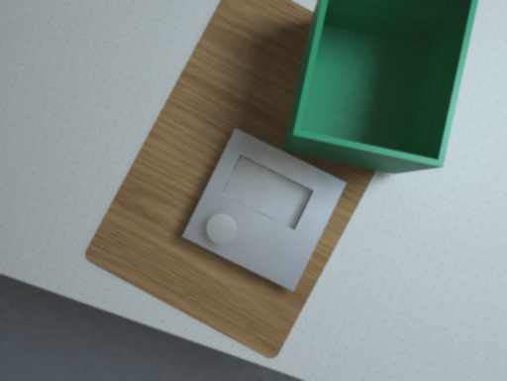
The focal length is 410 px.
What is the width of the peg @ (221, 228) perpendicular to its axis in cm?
4
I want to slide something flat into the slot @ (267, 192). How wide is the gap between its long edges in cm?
5
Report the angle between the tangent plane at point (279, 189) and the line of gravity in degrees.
90
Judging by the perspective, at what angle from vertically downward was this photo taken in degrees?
0
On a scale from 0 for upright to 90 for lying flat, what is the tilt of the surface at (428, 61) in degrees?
0
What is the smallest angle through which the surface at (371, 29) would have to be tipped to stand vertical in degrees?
0
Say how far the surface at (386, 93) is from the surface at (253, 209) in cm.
23
